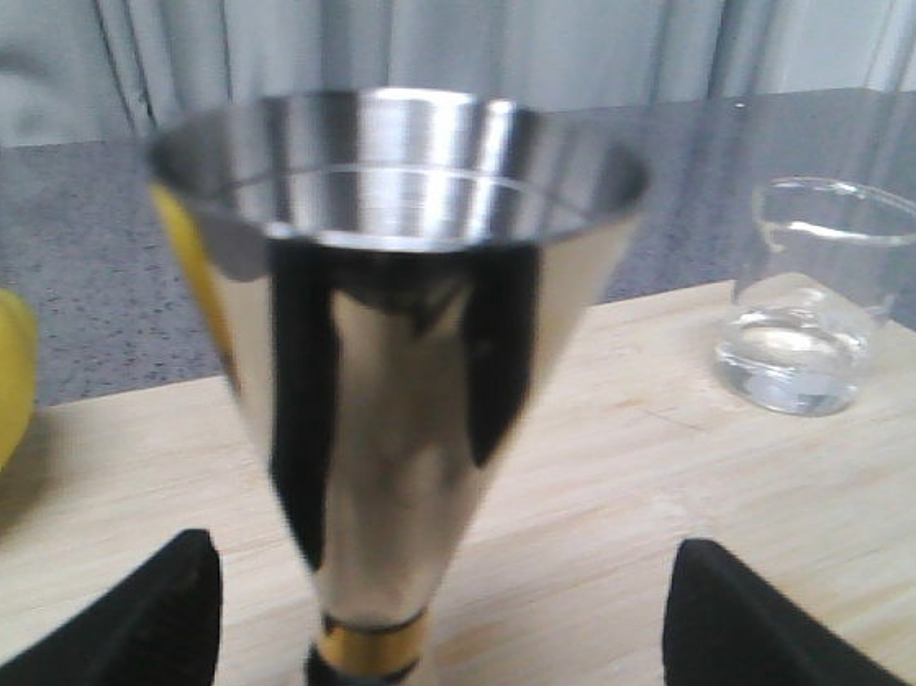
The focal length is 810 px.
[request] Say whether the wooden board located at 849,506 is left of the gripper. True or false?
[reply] false
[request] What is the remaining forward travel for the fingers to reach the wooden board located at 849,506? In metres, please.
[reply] 0.090 metres
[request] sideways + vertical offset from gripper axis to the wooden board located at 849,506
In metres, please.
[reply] 0.107 metres to the right, 0.041 metres down
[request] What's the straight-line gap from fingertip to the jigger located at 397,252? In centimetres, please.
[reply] 7.1 centimetres
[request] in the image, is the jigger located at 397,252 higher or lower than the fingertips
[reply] higher
